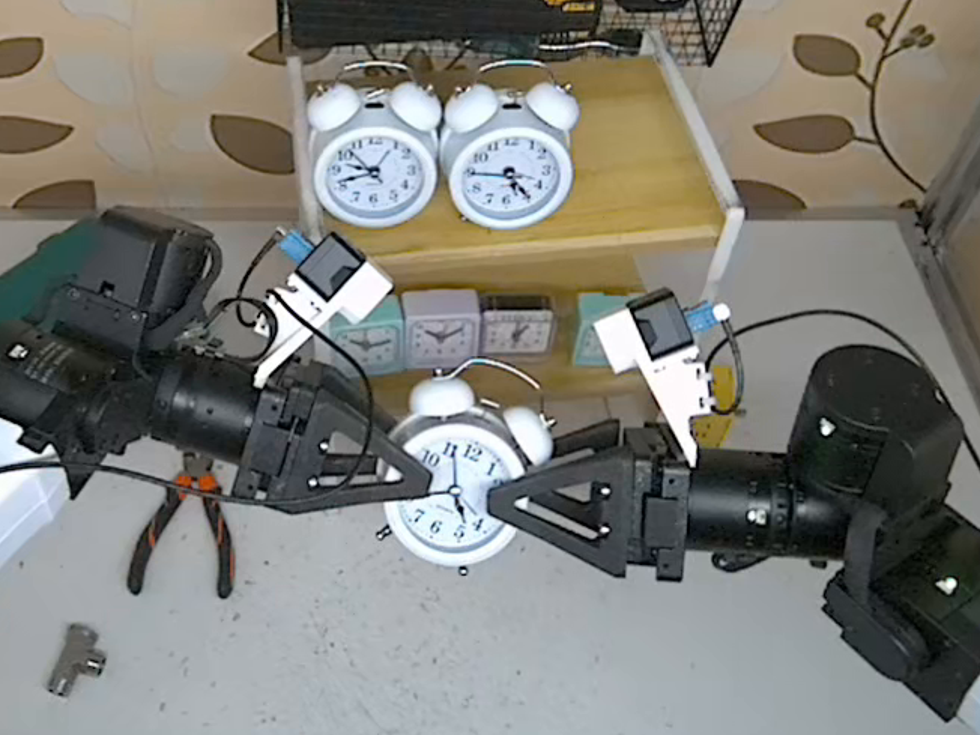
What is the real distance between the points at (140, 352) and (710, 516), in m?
0.311
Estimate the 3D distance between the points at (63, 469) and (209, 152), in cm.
72.8
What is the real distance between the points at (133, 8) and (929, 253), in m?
0.902
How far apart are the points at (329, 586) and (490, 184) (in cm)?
40.3
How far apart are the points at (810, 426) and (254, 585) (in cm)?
54.3
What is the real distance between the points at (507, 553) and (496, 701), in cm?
33.6
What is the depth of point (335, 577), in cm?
95.7
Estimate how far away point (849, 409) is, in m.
0.524
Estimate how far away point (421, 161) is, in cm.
71.3
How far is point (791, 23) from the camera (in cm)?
105.8
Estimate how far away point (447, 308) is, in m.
0.862
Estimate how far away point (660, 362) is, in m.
0.593
